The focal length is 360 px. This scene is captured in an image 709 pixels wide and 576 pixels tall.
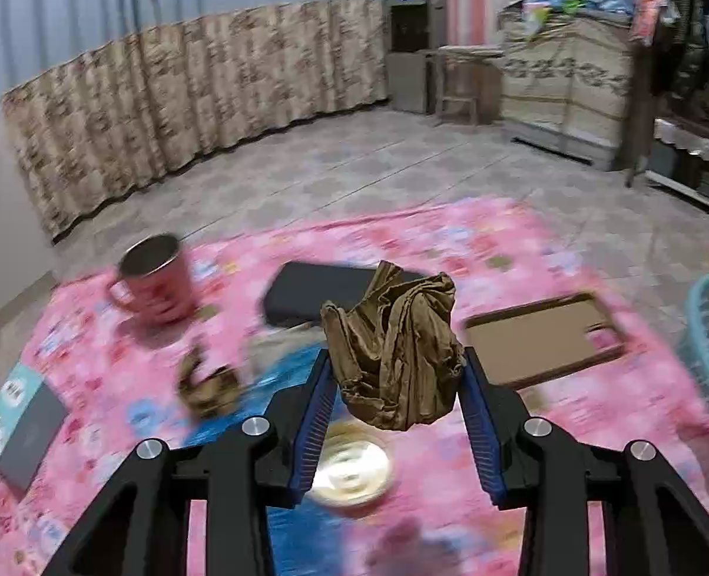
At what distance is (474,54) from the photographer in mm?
1920

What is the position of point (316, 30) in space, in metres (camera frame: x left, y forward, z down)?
(0.329, 2.155, -1.842)

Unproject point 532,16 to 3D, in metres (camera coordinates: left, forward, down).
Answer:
(-0.923, 1.385, -1.473)

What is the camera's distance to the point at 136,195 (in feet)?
6.306

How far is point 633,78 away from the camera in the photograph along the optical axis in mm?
1273

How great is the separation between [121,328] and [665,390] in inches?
21.26

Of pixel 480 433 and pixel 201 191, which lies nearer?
pixel 480 433

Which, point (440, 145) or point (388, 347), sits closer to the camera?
point (388, 347)

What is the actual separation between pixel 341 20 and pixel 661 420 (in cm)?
291.6

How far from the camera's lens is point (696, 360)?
21.0 centimetres

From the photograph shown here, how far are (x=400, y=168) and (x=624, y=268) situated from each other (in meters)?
1.157

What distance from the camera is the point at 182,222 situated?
5.086ft

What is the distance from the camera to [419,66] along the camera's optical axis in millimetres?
2339

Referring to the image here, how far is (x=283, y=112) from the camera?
7.838ft

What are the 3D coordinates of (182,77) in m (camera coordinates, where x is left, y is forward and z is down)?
(1.087, 1.765, -1.242)

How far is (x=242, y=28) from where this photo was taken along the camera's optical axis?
184.2 cm

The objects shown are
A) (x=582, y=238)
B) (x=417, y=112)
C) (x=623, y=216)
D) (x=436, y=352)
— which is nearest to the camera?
(x=436, y=352)

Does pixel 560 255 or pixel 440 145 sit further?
pixel 440 145

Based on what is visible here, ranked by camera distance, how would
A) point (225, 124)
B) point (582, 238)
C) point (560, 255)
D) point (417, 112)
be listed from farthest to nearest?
point (417, 112) → point (225, 124) → point (582, 238) → point (560, 255)

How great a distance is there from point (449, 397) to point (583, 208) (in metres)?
1.608

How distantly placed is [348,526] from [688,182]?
7.267 ft

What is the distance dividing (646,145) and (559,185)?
77.3 cm

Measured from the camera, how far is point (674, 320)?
0.808 metres
